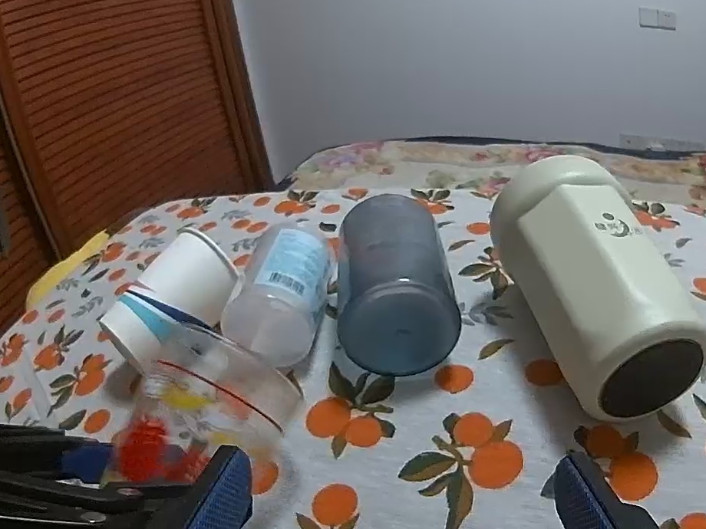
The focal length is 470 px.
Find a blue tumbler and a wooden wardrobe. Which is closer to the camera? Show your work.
Blue tumbler: pixel (400, 322), depth: about 23.4 cm
Wooden wardrobe: pixel (37, 59), depth: about 60.2 cm
Comparison: 23.4 < 60.2
Answer: blue tumbler
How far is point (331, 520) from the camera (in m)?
0.195
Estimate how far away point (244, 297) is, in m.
0.253
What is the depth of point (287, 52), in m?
2.053
